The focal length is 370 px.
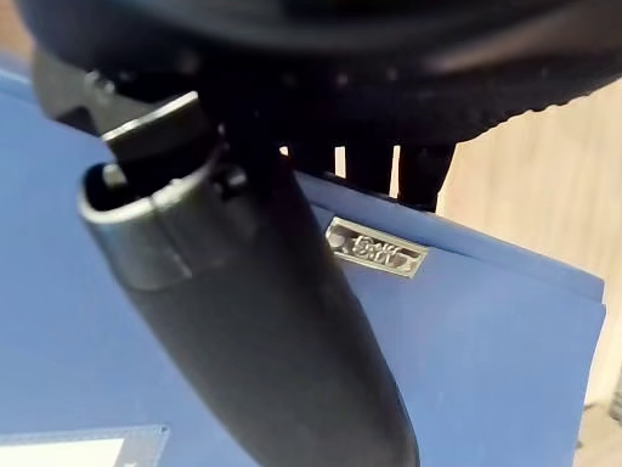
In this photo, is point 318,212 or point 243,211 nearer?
point 243,211

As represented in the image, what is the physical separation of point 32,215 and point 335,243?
68 millimetres

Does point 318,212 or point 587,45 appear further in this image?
point 318,212

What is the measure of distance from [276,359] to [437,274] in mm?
66

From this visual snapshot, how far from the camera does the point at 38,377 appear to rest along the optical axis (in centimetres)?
8.7

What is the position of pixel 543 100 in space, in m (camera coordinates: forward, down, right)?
(0.061, -0.023, 0.040)

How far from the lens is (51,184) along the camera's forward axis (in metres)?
0.07

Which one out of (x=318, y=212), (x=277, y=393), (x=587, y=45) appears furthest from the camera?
(x=318, y=212)

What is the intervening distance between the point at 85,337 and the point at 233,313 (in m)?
0.05

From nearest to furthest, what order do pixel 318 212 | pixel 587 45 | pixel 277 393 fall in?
pixel 587 45 < pixel 277 393 < pixel 318 212

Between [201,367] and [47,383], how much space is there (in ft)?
0.15

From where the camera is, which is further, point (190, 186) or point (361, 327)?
point (361, 327)

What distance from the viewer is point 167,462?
10.1cm

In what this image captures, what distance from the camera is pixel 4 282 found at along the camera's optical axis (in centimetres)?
7.9

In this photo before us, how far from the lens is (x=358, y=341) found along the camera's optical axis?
7.4 centimetres

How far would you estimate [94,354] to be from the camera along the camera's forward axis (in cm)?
8.7

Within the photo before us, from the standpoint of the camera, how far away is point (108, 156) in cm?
7.3

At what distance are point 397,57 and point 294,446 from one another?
75 mm

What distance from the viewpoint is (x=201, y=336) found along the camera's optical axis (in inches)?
2.48

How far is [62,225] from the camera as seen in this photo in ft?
0.26

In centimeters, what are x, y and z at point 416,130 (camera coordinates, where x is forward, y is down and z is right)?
(6.7, -1.9, 2.0)

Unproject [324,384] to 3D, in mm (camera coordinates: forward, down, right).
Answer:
(70, 28, 3)

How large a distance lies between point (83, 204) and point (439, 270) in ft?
0.31
